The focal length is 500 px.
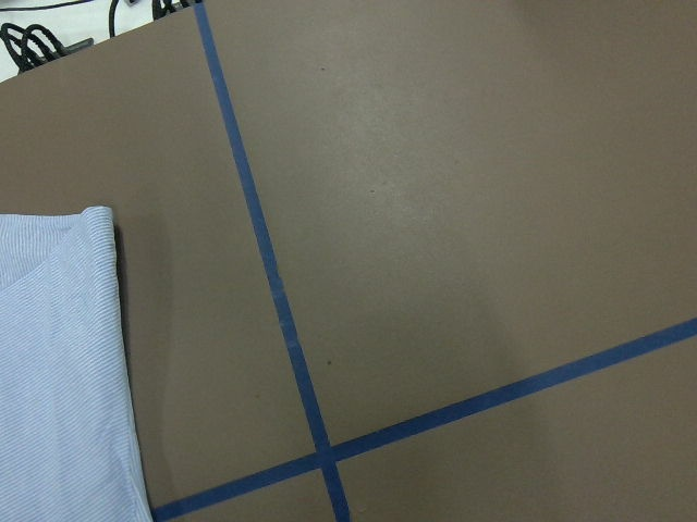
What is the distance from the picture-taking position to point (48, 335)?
1.209 ft

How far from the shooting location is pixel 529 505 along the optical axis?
0.303 metres

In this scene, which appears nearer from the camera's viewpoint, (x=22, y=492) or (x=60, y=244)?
(x=22, y=492)

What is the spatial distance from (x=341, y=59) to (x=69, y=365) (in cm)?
31.3

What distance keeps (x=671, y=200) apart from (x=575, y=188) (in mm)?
63

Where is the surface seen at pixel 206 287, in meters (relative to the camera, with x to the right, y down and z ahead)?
(-0.106, 0.021, 0.373)

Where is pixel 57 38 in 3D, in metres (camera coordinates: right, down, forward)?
(-0.329, -0.249, 0.564)

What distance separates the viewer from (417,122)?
38.9 cm

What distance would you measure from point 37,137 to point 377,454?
15.27 inches

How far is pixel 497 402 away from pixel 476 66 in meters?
0.255

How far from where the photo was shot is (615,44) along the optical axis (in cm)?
38.4

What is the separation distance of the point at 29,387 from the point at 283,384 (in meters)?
0.185

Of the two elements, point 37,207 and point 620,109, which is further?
point 37,207

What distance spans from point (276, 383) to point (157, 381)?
0.087 m

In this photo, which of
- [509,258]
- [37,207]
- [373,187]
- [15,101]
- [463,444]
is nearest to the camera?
[463,444]

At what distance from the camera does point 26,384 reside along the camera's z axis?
36.2 centimetres

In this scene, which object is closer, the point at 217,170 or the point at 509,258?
the point at 509,258

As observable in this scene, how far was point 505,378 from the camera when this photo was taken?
326 mm

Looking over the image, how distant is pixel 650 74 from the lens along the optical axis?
0.373 metres

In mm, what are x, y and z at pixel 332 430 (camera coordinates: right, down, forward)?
(-11, 113, 332)

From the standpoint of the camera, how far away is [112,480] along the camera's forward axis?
32.9 cm

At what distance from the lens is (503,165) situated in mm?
369

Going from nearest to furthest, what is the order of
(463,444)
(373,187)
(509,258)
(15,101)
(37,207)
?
(463,444) < (509,258) < (373,187) < (37,207) < (15,101)
